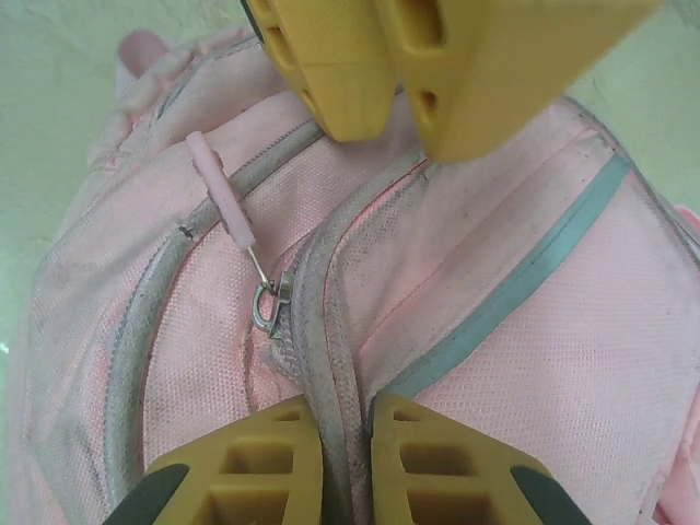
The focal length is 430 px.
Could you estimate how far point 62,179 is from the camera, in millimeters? It's about 191 millimeters away.
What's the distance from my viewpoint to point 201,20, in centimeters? Depth: 24.0 centimeters.
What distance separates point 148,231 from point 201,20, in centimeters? Looks like 18.7 centimeters.
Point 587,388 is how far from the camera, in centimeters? Its depth is about 14.5 centimeters.
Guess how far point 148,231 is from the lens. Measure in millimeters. I'd estimate 107 millimeters.
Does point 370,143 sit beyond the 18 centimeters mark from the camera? No.
